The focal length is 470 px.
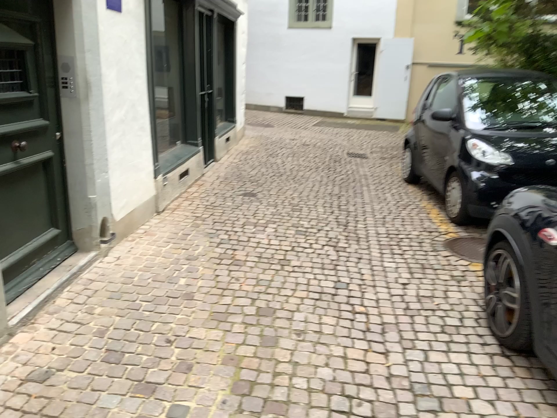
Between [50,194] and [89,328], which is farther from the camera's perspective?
[50,194]

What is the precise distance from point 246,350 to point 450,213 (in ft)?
10.4

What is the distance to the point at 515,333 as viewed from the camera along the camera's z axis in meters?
2.66

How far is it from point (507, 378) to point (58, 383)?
220cm

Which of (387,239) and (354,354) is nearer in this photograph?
(354,354)

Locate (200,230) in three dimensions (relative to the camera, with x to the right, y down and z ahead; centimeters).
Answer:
(-67, 19, 422)

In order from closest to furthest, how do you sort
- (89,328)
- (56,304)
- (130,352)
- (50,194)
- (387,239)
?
(130,352), (89,328), (56,304), (50,194), (387,239)

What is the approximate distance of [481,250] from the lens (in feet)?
13.4

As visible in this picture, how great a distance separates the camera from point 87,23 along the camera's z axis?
3029mm

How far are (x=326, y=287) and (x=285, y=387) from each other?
115 centimetres

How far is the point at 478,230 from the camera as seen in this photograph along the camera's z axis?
179 inches

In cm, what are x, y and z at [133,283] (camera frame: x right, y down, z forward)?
(-96, 50, 318)

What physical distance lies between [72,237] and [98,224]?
21 centimetres

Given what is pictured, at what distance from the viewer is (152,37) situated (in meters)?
3.98

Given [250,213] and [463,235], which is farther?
[250,213]

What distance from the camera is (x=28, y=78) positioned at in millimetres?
2713

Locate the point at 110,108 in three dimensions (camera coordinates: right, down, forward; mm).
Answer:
(-1186, -730, 3391)

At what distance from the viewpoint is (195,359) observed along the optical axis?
2.43m

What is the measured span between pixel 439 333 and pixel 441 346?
14 centimetres

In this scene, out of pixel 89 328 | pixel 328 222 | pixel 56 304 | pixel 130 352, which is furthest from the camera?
pixel 328 222

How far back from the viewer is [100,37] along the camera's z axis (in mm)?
3129

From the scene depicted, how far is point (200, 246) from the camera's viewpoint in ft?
12.7

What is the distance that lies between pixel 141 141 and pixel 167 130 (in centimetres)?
85
